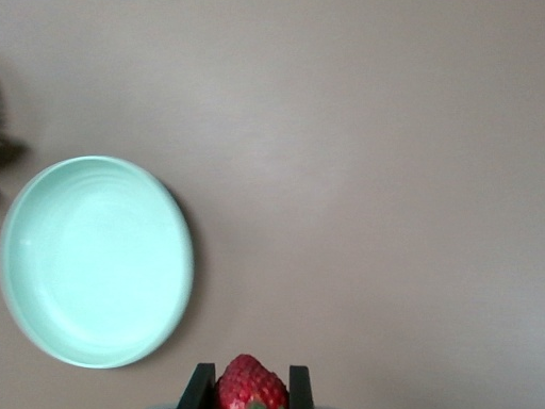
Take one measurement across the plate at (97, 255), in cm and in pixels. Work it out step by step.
True span ≈ 19.7 cm
Opposite edges: (95, 157), (95, 366)
Apparent span = 366 − 157 = 209 px
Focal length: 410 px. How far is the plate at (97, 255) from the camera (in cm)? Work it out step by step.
Depth = focal length × true span / apparent span = 410 × 19.7 / 209 = 38.6 cm
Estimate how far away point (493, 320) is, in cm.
33.4
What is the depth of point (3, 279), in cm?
43.5
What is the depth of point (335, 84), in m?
0.355
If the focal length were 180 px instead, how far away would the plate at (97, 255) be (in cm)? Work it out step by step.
Depth = focal length × true span / apparent span = 180 × 19.7 / 209 = 17.0 cm
